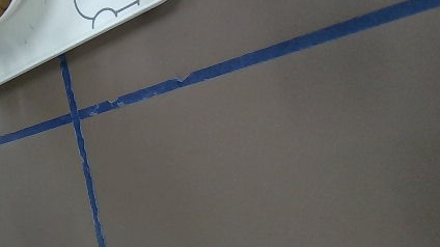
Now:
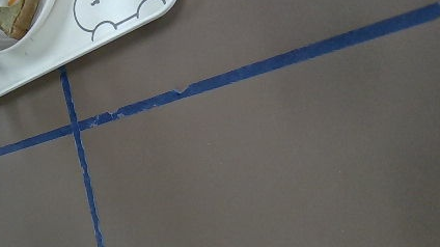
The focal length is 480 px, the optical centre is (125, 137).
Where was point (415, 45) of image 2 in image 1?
[420, 32]
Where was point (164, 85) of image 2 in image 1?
[164, 73]
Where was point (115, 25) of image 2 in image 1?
[116, 12]
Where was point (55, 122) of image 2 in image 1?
[55, 112]
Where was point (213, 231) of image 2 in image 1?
[212, 222]
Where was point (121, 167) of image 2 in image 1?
[121, 157]
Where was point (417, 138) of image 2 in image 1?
[421, 127]
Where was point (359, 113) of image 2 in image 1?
[362, 102]
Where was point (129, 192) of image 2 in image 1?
[128, 182]
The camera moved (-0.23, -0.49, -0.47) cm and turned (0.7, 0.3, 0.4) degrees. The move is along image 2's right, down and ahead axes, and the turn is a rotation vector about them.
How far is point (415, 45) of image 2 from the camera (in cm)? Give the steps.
Match in image 1: (420, 32)
Lens distortion: small
Without the rotation = (420, 32) rotated by (-0.7, -0.3, -0.4) degrees = (415, 36)
Shift in y = 36 − 45 = -9 px, too small to triangulate
Depth by eye ≈ 30.4 cm
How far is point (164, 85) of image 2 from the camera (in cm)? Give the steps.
Match in image 1: (164, 73)
Lens distortion: small
Without the rotation = (164, 73) rotated by (-0.7, -0.3, -0.4) degrees = (161, 79)
Shift in y = 79 − 85 = -6 px, too small to triangulate
Depth by eye ≈ 42.1 cm
